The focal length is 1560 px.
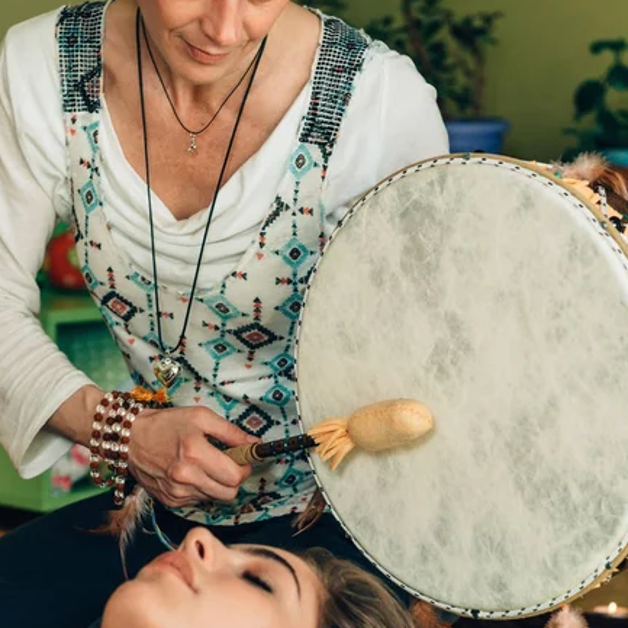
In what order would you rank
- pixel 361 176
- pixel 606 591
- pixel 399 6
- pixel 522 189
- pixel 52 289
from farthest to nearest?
pixel 399 6, pixel 52 289, pixel 606 591, pixel 361 176, pixel 522 189

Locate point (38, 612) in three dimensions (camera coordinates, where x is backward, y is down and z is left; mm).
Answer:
(-1920, 369, 341)

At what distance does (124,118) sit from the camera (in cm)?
199

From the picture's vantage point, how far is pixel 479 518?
62.5 inches

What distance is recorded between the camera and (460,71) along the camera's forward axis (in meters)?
5.00

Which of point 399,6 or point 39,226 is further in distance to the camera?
point 399,6

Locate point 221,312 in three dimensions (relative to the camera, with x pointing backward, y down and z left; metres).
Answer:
(-1.94, 0.00, 0.12)

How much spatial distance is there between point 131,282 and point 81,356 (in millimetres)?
1690

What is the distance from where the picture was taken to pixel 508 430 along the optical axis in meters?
1.55

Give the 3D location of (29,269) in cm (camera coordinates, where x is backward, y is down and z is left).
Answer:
(-200, -6, 36)

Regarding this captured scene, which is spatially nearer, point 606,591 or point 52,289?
point 606,591

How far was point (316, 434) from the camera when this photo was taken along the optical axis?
1.68m

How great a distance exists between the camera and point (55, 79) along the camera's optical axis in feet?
6.49

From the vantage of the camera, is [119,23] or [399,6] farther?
[399,6]

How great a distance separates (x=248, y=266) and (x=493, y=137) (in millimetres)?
2640

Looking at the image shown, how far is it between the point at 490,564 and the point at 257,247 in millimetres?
534

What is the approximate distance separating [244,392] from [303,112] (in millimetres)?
354

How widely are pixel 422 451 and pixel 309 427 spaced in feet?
0.55

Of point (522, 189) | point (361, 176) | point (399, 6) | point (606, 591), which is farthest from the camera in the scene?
point (399, 6)

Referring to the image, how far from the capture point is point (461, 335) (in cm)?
159

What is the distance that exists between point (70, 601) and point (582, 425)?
75 centimetres

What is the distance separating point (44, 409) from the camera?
185cm

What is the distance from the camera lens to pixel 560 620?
61.5 inches
